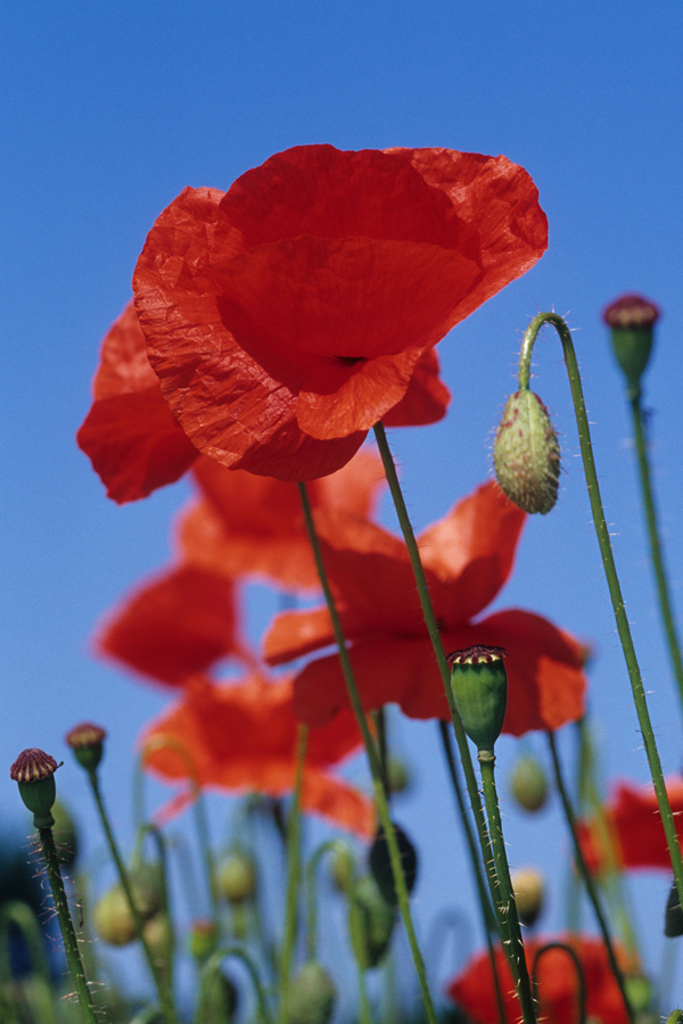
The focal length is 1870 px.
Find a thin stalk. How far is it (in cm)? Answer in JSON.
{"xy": [443, 665], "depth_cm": 31.0}
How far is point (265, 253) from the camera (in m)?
0.314
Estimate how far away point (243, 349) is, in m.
0.329
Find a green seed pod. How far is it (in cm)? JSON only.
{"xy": [527, 454], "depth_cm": 30.1}
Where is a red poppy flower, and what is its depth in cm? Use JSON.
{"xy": [321, 292], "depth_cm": 31.9}
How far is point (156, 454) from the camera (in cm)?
39.0
